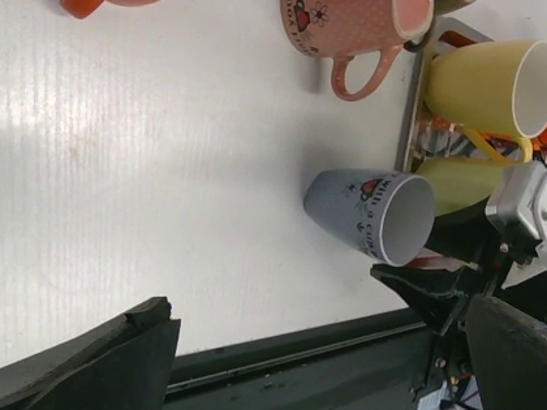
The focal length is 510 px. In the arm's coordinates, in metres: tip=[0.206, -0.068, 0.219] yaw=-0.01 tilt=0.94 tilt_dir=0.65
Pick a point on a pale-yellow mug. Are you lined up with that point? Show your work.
Pale-yellow mug: pixel (487, 86)
Going straight down, the gripper lands at: (54, 190)
Gap right in the picture ≈ 0.325 m
Gap up in the picture ≈ 0.042 m
Picture right, in the arm's axes = (cos(yaw), sin(yaw)) = (cos(-0.01), sin(-0.01)) = (1.000, -0.010)
Picture up, in the arm's axes = (-sin(yaw), cos(yaw)) = (0.010, 1.000)
Move = gap right * picture right + gap up * picture up = 0.325 * (1.000, -0.010) + 0.042 * (0.010, 1.000) = (0.325, 0.039) m
New position = tip + move = (0.206, -0.068) + (0.325, 0.039) = (0.531, -0.029) m
Distance to move = sqrt(0.325^2 + 0.039^2) = 0.327 m
Lined up (within 0.02 m)? 0.327 >= 0.02, so no
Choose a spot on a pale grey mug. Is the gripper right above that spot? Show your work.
Pale grey mug: pixel (374, 210)
Going straight down, the gripper lands at: (54, 190)
Gap right in the picture ≈ 0.175 m
Gap up in the picture ≈ -0.034 m
Picture right, in the arm's axes = (cos(yaw), sin(yaw)) = (cos(-0.01), sin(-0.01)) = (1.000, -0.010)
Picture up, in the arm's axes = (-sin(yaw), cos(yaw)) = (0.010, 1.000)
Move = gap right * picture right + gap up * picture up = 0.175 * (1.000, -0.010) + (-0.034) * (0.010, 1.000) = (0.175, -0.036) m
New position = tip + move = (0.206, -0.068) + (0.175, -0.036) = (0.381, -0.104) m
Distance to move = sqrt(0.175^2 + (-0.036)^2) = 0.179 m
Lined up (within 0.02 m)? 0.179 >= 0.02, so no
